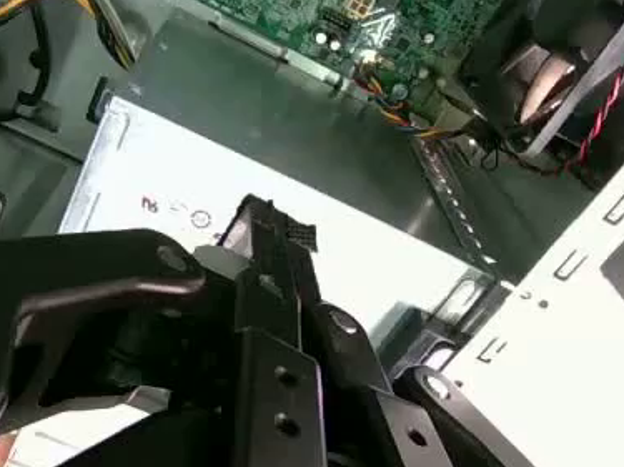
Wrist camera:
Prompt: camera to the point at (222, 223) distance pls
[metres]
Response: 0.215 metres.

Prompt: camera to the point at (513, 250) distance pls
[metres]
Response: 0.229 metres.

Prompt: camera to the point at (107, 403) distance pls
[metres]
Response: 0.103 metres.

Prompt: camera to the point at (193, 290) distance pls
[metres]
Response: 0.108 metres.

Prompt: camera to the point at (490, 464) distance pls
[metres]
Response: 0.105 metres.

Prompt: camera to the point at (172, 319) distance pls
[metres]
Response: 0.106 metres.

